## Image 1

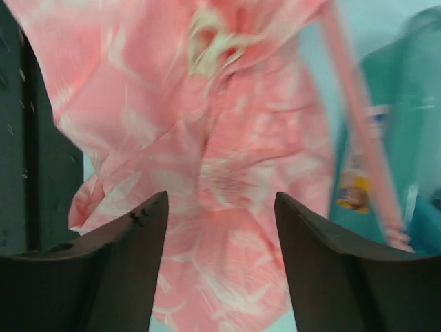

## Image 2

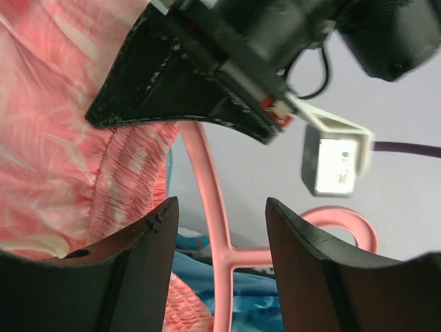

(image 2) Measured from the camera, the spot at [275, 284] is 0.506 meters away.
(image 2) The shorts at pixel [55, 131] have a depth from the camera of 0.180 meters.
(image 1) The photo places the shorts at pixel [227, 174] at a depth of 0.245 meters.
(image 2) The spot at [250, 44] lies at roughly 0.140 meters from the camera.
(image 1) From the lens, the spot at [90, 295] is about 0.065 meters away.
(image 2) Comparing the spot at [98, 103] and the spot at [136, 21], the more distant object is the spot at [98, 103].
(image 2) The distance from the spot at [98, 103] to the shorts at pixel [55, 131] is 0.039 meters.
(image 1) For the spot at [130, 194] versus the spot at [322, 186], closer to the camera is the spot at [130, 194].
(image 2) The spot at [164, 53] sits 0.149 meters from the camera.
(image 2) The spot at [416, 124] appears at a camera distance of 0.610 meters.
